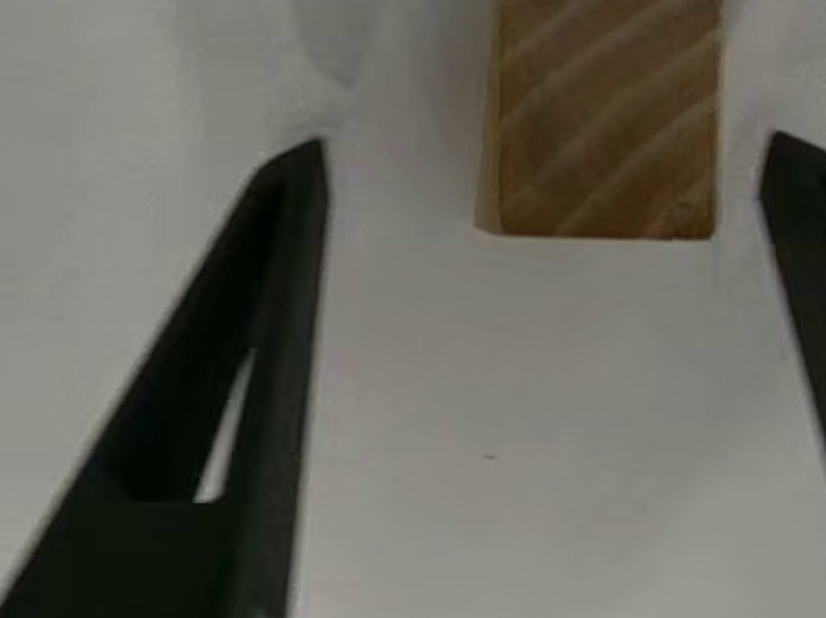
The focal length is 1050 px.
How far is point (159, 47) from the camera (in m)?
0.126
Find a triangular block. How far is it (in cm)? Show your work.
Pixel: (606, 80)
Edges: (487, 77), (718, 87)
Apparent size = √((718 − 487)² + (87 − 77)²) = 231 px
True size ≈ 2.5 cm
Depth = focal length × true size ÷ apparent size = 1050 × 2.5 ÷ 231 = 11.4 cm
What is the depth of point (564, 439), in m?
0.194
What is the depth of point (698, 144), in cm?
11.6
